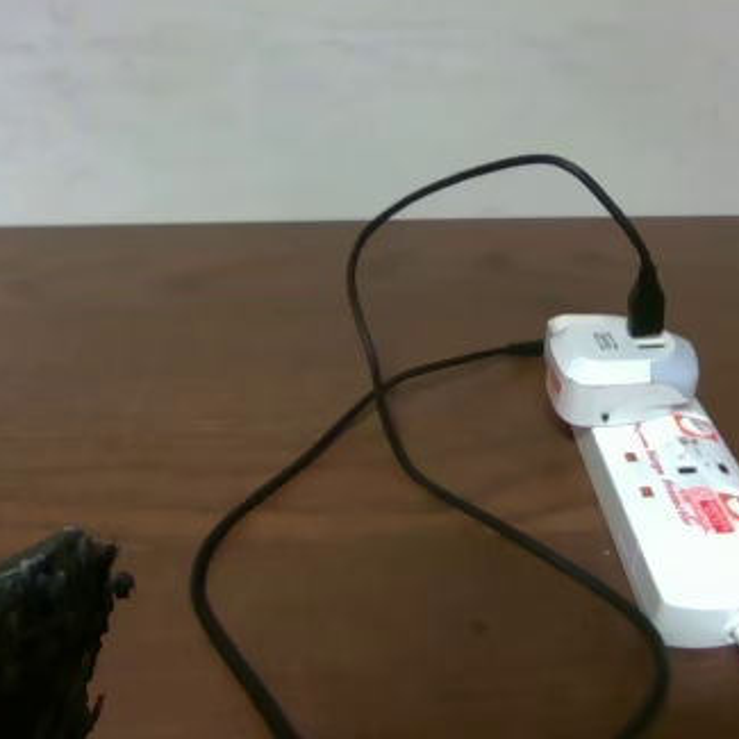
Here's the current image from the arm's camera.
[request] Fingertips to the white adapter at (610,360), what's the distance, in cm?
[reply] 25.7 centimetres.
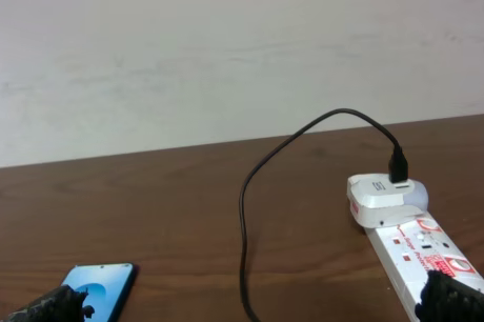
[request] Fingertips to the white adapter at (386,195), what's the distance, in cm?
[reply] 26.7 centimetres.
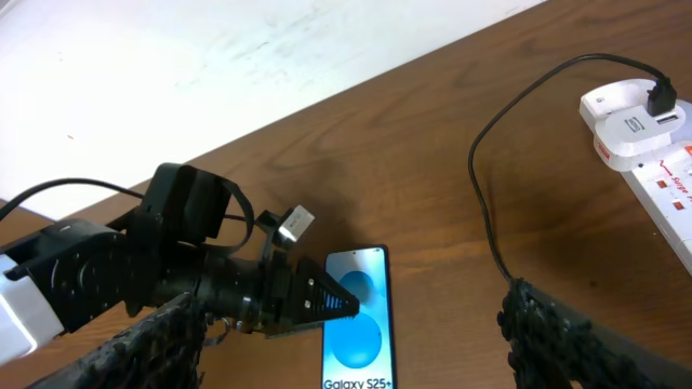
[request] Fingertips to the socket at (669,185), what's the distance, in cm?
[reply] 34.6 centimetres.
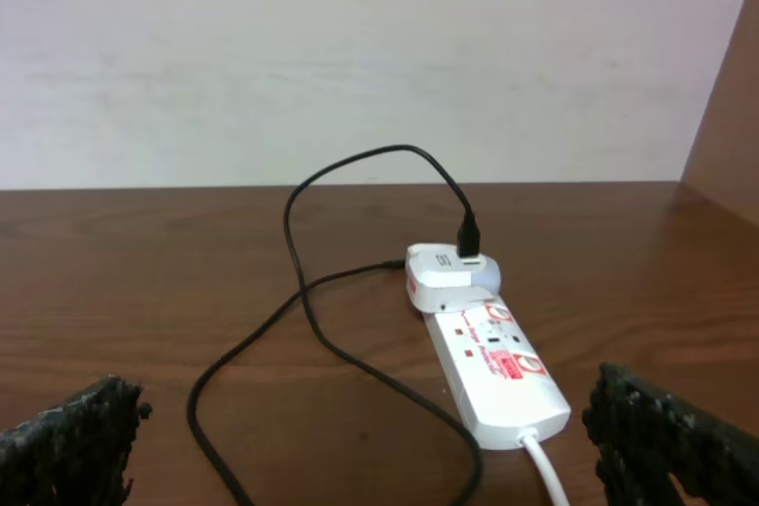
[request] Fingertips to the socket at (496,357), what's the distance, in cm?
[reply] 24.1 centimetres.
